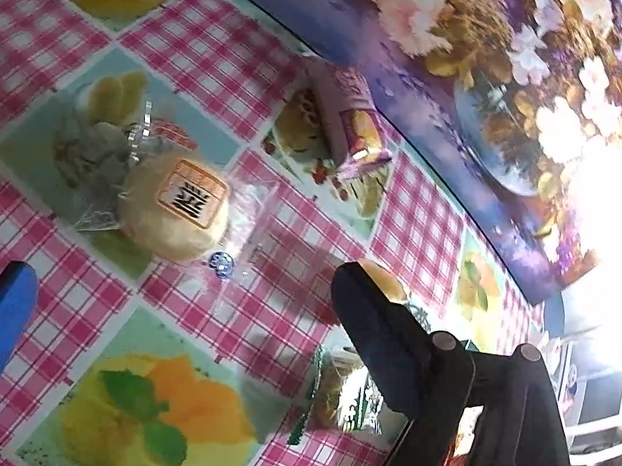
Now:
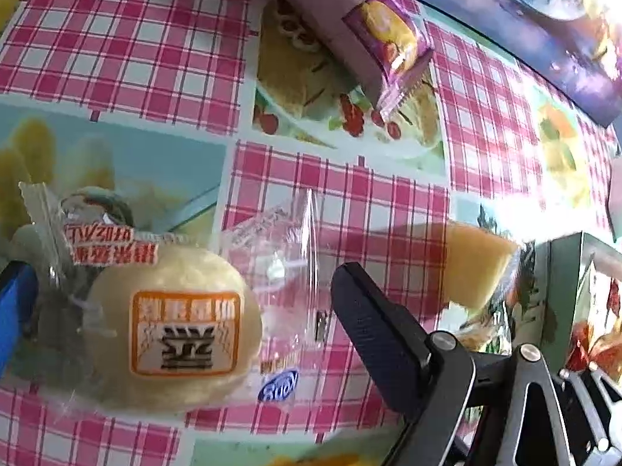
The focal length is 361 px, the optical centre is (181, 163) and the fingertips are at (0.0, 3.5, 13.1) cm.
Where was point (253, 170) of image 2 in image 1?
[249, 166]
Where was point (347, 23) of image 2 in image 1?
[341, 116]
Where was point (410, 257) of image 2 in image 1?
[323, 273]
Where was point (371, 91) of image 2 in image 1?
[338, 162]
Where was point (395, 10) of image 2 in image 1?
[376, 124]
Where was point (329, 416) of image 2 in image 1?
[231, 345]
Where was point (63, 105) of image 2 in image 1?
[161, 76]
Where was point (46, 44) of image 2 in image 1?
[165, 39]
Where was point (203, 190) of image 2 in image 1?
[216, 161]
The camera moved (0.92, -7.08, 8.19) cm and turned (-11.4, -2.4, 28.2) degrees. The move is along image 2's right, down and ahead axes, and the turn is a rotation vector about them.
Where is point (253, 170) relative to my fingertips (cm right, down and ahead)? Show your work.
In image 1: (249, 166)
Lens distortion: small
Without the rotation = (249, 166) rotated by (11.4, 2.4, -28.2) degrees = (242, 58)
Disparity in y = 58 - 170 = -112 px
Pixels from centre = 58 - 163 = -105 px
Depth = (focal length * move down - pixels from centre * move ahead) / disparity = (361 * (-7.08) - (-105) * 8.19) / (-112) = (-2555.88 - (-859.95)) / (-112) = -1695.93 / (-112) = 15.1 cm
Right of the camera = (x - centre x) * depth / focal length = (253 - 181) * 15.1 / 361 = 3.0 cm
Down from the camera = (y - centre y) * depth / focal length = (170 - 163) * 15.1 / 361 = 0.3 cm
Offset = (right, down, depth) - fingertips = (3.0, 0.3, 15.1) - (0.0, 3.5, 13.1) = (3.0, -3.2, 2.0) cm
Is that point where the fingertips would close? no
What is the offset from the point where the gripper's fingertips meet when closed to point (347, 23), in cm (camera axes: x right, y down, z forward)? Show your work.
In image 1: (341, 116)
Lens distortion: large, but it has little effect on this depth
Without the rotation = (341, 116) rotated by (11.4, 2.4, -28.2) degrees = (307, -41)
Disparity in y = -41 - 23 = -64 px
Pixels from centre = -41 - 163 = -204 px
Depth = (focal length * move down - pixels from centre * move ahead) / disparity = (361 * (-7.08) - (-204) * 8.19) / (-64) = (-2555.88 - (-1670.76)) / (-64) = -885.12 / (-64) = 13.8 cm
Right of the camera ~ 7.2 cm
Down from the camera ~ -6.2 cm
Offset = (right, down, depth) - fingertips = (7.2, -6.2, 13.8) - (0.0, 3.5, 13.1) = (7.2, -9.7, 0.7) cm
Is that point where the fingertips would close? no
